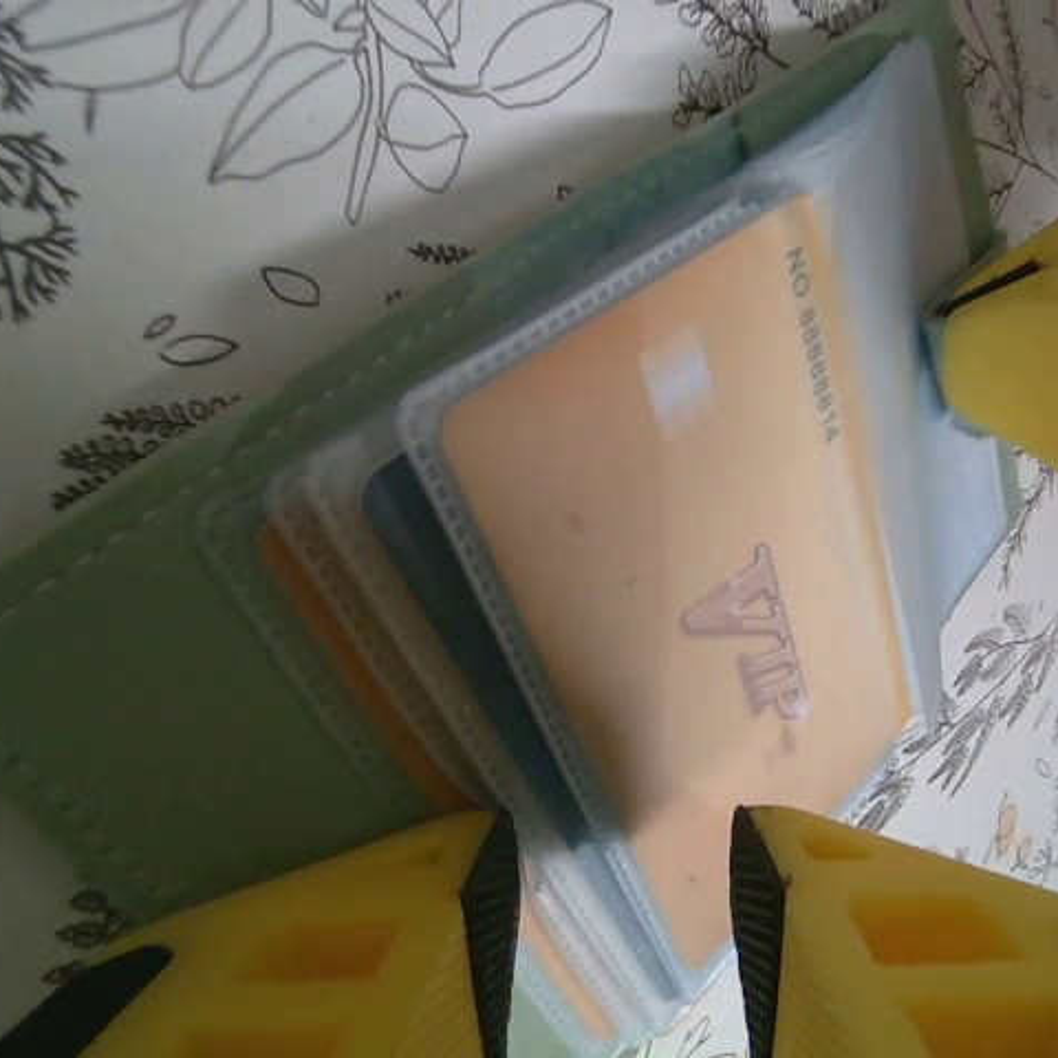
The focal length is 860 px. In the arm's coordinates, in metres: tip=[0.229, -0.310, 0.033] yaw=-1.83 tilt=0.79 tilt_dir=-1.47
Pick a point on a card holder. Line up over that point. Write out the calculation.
Card holder: at (142, 730)
Going straight down, the gripper lands at: (599, 829)
Offset right in the image ≈ -0.041 m
Offset up in the image ≈ 0.021 m
Image right, in the arm's axes = (cos(yaw), sin(yaw)) = (cos(-1.83), sin(-1.83)) = (-0.256, -0.967)
Image up, in the arm's axes = (-sin(yaw), cos(yaw)) = (0.967, -0.256)
Move = offset right × image right + offset up × image up = -0.041 × (-0.256, -0.967) + 0.021 × (0.967, -0.256) = (0.031, 0.034) m
Goal = tip + move = (0.229, -0.310) + (0.031, 0.034) = (0.260, -0.276) m
Length of the move = √(0.031² + 0.034²) = 0.046 m
Lined up before the move (within 0.02 m)? 0.046 ≥ 0.02, so no
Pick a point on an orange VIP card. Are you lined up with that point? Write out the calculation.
Orange VIP card: at (668, 574)
Going straight down, the gripper lands at: (599, 829)
Offset right in the image ≈ 0.009 m
Offset up in the image ≈ 0.028 m
Image right, in the arm's axes = (cos(yaw), sin(yaw)) = (cos(-1.83), sin(-1.83)) = (-0.256, -0.967)
Image up, in the arm's axes = (-sin(yaw), cos(yaw)) = (0.967, -0.256)
Move = offset right × image right + offset up × image up = 0.009 × (-0.256, -0.967) + 0.028 × (0.967, -0.256) = (0.025, -0.016) m
Goal = tip + move = (0.229, -0.310) + (0.025, -0.016) = (0.254, -0.326) m
Length of the move = √(0.025² + (-0.016)²) = 0.030 m
Lined up (within 0.02 m)? 0.030 ≥ 0.02, so no
